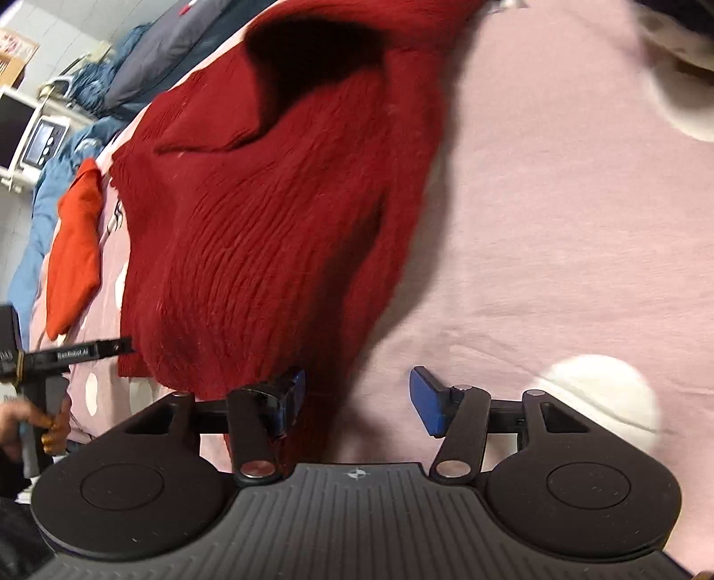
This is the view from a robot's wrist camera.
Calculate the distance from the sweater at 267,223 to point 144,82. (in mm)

Approx. 1472 millimeters

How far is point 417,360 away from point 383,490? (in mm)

Approx. 112 millimeters

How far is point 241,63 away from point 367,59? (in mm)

Approx. 260 millimeters

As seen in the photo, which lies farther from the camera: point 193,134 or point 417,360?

Point 193,134

